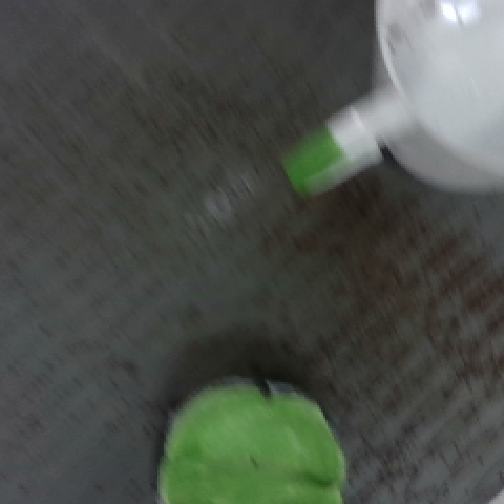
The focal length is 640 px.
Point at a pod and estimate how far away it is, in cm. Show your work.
Pixel: (253, 452)
Edge pixels: (166, 443), (337, 443)
Size in the image = 337 - 166 = 171 px
Actual size: about 4.5 cm
Distance from the camera = focal length * actual size / size in the image = 640 * 4.5 / 171 = 16.8 cm
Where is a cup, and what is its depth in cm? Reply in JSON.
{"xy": [484, 85], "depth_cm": 20.3}
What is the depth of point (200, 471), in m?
0.179
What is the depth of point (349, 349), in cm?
21.3
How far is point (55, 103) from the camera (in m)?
0.217
